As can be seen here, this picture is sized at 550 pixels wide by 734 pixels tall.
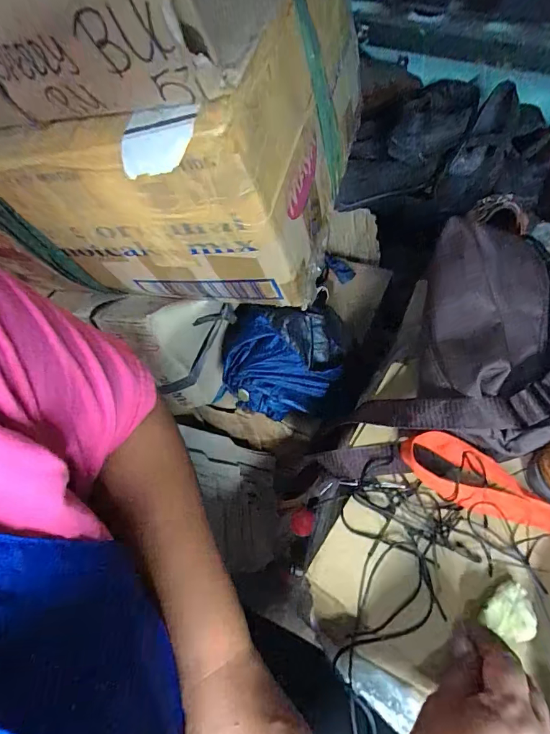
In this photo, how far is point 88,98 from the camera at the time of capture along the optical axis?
270mm

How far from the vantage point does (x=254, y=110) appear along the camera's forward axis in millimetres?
260

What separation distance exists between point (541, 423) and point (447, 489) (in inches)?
3.77

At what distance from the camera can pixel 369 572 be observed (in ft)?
1.11

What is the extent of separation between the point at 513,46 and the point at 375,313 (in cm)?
41.9

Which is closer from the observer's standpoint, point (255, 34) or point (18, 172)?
point (255, 34)

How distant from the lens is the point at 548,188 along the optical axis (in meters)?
0.60

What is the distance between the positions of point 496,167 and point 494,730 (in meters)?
0.69

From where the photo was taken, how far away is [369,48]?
22.18 inches

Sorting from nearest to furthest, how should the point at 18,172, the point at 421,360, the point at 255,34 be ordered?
the point at 255,34, the point at 18,172, the point at 421,360

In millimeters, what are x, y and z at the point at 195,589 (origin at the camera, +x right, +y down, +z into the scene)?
(-54, 150, 274)

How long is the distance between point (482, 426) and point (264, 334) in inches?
9.81

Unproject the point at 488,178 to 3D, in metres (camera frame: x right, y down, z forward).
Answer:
(0.328, -0.290, 0.628)

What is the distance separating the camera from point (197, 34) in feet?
0.74

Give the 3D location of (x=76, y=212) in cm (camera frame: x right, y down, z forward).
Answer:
(-16.7, -13.0, 34.2)

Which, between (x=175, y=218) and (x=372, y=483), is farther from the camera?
(x=372, y=483)

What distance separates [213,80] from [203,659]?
35.3 centimetres

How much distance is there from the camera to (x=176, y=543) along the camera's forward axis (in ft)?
0.91

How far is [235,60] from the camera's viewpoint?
0.825ft

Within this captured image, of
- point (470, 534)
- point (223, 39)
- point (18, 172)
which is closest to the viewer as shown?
point (223, 39)

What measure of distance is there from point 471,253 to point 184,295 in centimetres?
29.8

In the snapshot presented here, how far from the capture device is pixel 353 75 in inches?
18.55

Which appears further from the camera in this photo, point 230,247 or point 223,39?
point 230,247
